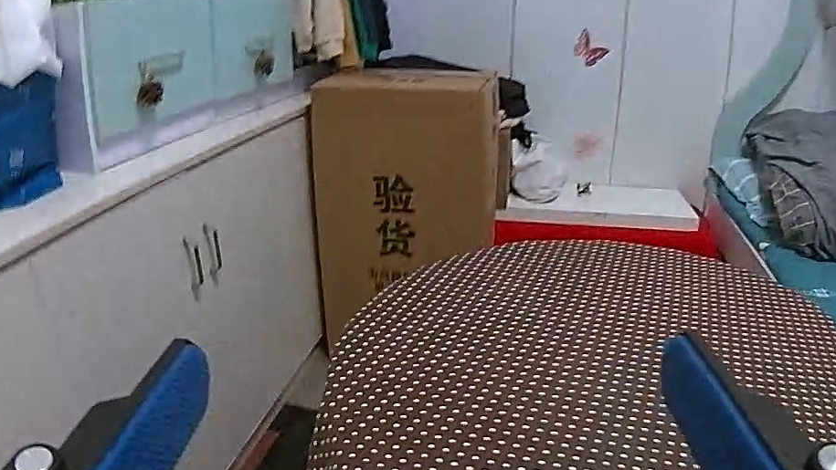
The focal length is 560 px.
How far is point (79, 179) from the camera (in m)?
0.826
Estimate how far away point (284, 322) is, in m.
1.369
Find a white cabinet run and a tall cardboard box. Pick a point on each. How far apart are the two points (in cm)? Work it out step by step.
White cabinet run: at (206, 259), depth ~ 102.6 cm
Tall cardboard box: at (405, 148), depth ~ 138.6 cm
Difference in the image plane ~ 43.9 cm
Depth difference = 138.6 - 102.6 = 36.0 cm
Total distance = sqrt(difference in the image plane**2 + depth difference**2) = sqrt(43.9**2 + 36.0**2) = 56.8 cm
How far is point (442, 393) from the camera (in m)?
0.464
